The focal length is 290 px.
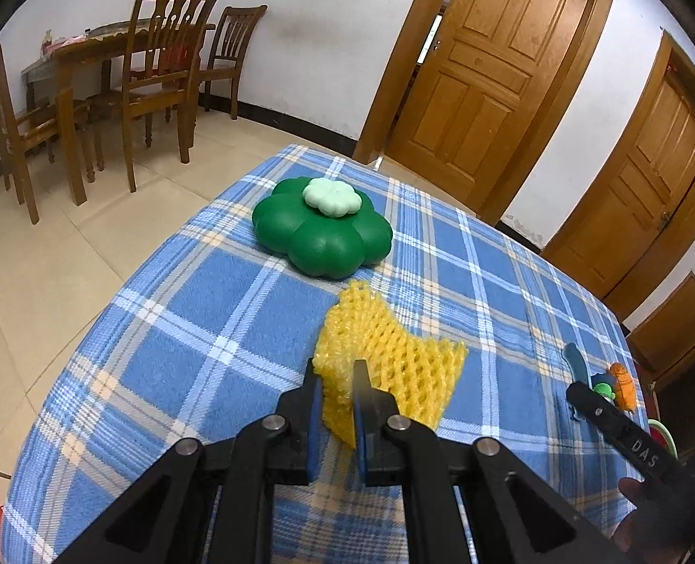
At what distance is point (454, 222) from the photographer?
0.963ft

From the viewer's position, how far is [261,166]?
0.831ft

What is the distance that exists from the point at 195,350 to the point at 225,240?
0.081m

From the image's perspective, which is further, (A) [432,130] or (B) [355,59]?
(A) [432,130]

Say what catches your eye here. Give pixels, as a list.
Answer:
- yellow foam net (386, 354)

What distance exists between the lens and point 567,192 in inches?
48.67

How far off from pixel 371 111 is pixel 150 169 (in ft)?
4.163

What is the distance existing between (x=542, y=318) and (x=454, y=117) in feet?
5.840

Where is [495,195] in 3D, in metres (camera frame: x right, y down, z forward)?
(0.906, -0.539, 1.542)

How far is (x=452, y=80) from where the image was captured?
1408mm

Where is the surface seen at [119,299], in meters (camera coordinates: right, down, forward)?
(-0.126, 0.008, 0.122)

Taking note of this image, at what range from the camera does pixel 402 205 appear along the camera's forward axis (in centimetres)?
27.9

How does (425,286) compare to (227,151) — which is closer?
(425,286)

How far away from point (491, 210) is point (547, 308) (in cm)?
153.0

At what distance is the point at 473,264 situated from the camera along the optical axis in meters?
0.248

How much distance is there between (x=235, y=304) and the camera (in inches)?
5.76

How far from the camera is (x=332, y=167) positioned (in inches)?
11.50

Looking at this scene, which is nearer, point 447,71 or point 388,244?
point 388,244
